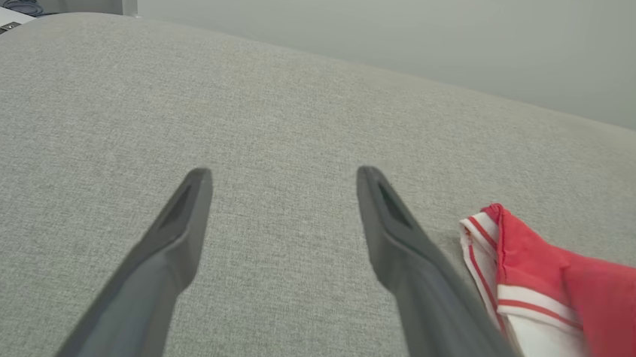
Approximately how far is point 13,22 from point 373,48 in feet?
2.453

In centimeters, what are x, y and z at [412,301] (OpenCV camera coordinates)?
(1.8, 2.3, 7.5)

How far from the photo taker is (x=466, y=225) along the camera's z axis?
10.25 inches

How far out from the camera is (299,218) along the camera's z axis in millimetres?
255

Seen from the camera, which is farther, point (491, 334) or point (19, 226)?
point (19, 226)

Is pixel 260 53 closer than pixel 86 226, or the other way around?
pixel 86 226

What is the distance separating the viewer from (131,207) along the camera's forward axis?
8.81 inches

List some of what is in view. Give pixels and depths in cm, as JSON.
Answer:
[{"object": "garment", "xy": [542, 265], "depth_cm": 25.6}]

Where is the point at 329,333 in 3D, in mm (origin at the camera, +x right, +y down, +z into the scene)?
(6, 86, 212)

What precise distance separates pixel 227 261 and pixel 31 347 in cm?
10.7

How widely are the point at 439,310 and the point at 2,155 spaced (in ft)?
0.937

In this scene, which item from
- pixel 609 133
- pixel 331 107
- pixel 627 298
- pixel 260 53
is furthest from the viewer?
pixel 609 133

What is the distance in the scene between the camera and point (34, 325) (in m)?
0.169

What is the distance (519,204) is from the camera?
0.329 m

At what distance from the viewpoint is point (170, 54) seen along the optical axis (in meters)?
0.364

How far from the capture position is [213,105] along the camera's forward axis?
12.34 inches

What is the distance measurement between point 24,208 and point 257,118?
0.185 metres

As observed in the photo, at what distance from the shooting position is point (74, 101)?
277mm
